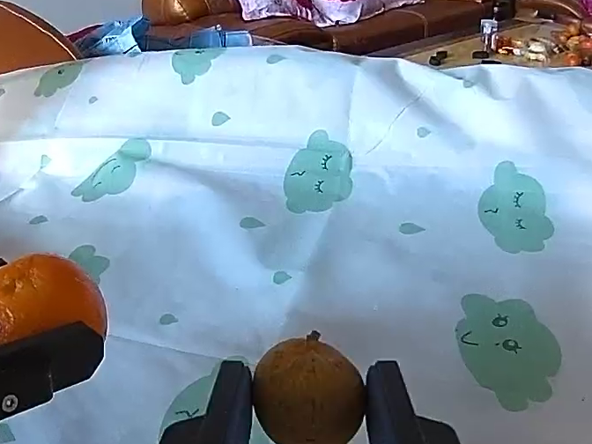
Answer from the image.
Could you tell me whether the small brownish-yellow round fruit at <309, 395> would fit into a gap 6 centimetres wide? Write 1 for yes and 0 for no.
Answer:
1
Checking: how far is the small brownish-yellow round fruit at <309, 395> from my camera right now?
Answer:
10.8 centimetres
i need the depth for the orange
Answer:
14.8 centimetres
